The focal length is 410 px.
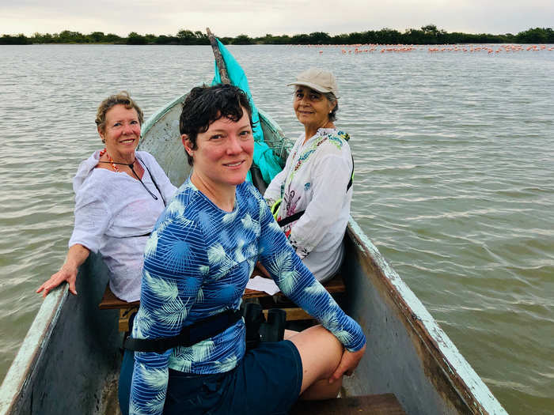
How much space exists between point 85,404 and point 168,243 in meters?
1.72

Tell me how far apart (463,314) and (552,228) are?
2456 millimetres

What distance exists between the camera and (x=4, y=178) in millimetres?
7160

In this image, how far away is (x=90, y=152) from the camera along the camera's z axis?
8.52 metres

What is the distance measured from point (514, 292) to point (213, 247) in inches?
164

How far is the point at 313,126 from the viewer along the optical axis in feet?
8.91

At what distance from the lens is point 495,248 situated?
508 centimetres

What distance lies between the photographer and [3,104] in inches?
519

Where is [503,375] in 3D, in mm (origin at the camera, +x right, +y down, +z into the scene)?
(1863, 1385, 3395)

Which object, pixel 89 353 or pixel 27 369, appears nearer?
pixel 27 369

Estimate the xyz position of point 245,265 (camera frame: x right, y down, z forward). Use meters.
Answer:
(-0.11, 0.20, 1.41)

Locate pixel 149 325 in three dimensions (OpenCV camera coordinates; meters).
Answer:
(-0.38, 0.35, 1.24)

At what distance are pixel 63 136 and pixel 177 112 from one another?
5276 mm

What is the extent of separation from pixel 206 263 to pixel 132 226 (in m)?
1.36

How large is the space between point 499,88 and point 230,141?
62.2 ft

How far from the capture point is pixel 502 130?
1017 centimetres

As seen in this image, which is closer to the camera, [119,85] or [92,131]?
[92,131]

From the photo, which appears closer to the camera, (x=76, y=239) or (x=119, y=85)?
(x=76, y=239)

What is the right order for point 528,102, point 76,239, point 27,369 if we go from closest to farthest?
point 27,369 < point 76,239 < point 528,102

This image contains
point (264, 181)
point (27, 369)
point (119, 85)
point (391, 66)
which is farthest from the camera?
point (391, 66)

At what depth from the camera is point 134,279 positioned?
2459 millimetres

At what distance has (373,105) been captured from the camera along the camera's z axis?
1355cm
